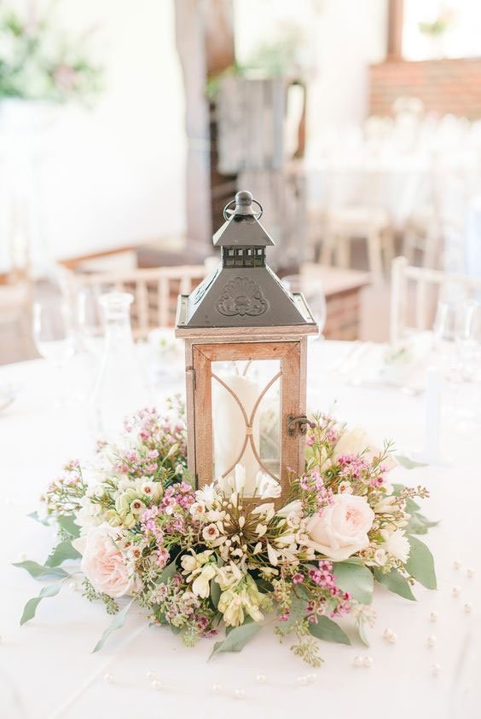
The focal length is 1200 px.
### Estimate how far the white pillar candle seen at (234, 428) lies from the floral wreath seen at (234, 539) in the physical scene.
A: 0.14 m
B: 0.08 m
A

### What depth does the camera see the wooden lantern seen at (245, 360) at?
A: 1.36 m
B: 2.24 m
A

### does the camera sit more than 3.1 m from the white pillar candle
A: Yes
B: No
B

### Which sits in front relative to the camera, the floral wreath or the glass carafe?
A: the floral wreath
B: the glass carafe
A

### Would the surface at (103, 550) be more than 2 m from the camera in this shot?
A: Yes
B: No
B

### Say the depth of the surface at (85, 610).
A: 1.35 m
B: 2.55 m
A

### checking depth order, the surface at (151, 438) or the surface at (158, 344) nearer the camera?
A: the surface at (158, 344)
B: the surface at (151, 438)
B

